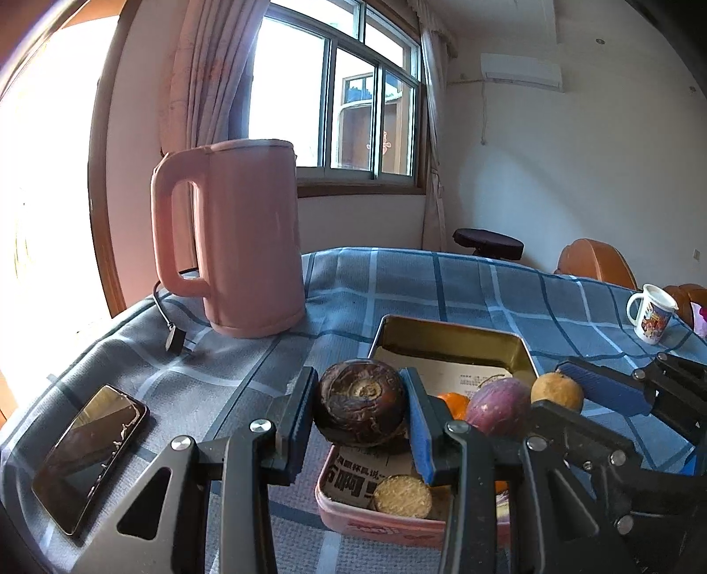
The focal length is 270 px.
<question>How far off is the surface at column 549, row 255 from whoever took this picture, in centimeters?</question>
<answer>roughly 207.1 centimeters</answer>
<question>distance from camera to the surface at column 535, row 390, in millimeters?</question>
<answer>roughly 101 millimeters</answer>
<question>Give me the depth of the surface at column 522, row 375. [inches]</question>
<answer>roughly 8.6 inches</answer>
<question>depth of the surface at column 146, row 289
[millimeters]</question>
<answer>roughly 767 millimeters</answer>
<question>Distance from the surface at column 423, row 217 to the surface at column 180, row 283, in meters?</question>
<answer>roughly 2.462 meters</answer>
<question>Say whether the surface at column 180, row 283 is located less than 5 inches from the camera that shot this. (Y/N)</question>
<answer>N</answer>
